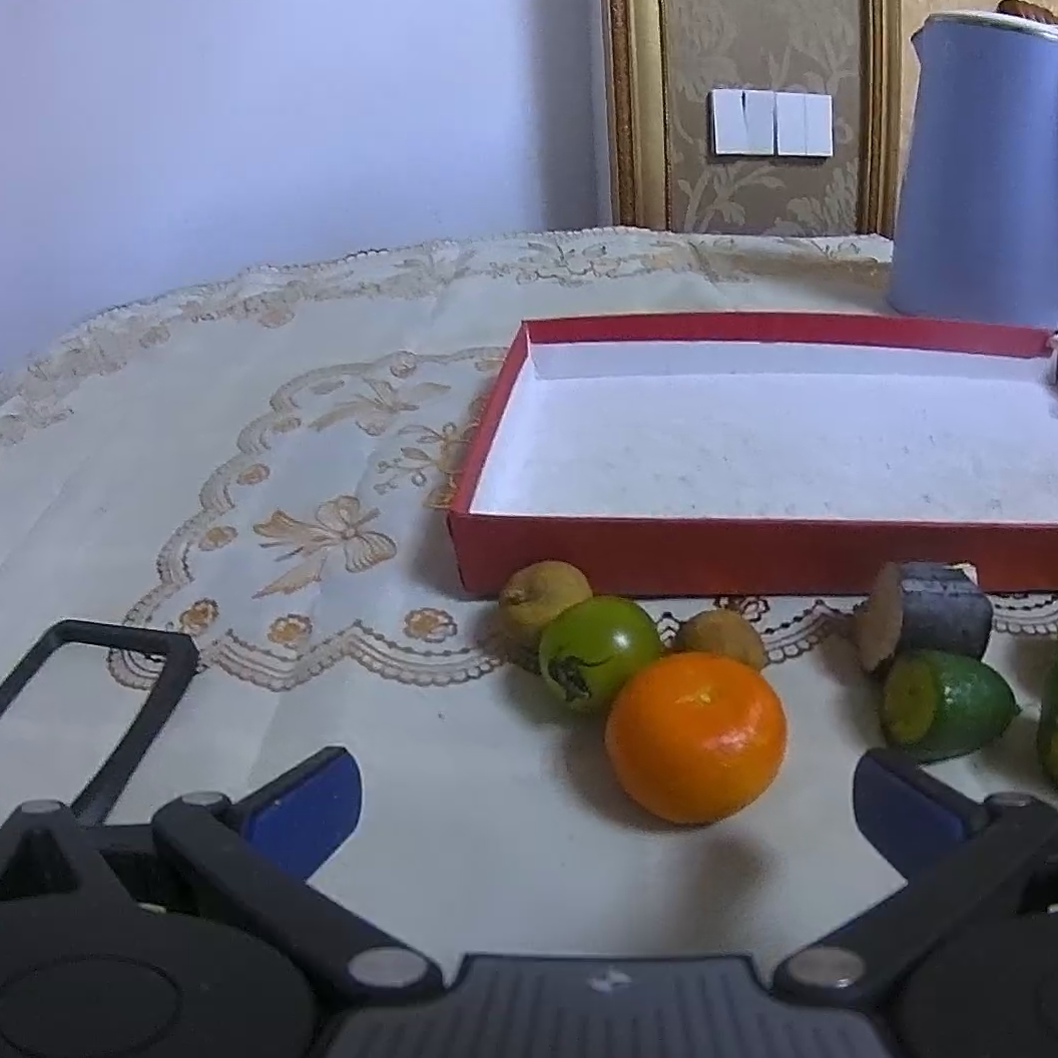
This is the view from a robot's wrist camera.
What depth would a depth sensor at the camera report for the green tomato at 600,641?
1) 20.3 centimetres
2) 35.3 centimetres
1) 20.3 centimetres
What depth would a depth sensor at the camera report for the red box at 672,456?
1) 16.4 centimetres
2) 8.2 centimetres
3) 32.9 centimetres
3) 32.9 centimetres
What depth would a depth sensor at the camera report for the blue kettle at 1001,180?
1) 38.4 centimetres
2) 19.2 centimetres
1) 38.4 centimetres
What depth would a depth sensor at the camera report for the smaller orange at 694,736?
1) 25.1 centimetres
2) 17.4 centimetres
2) 17.4 centimetres
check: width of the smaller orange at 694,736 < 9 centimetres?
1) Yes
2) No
1) Yes
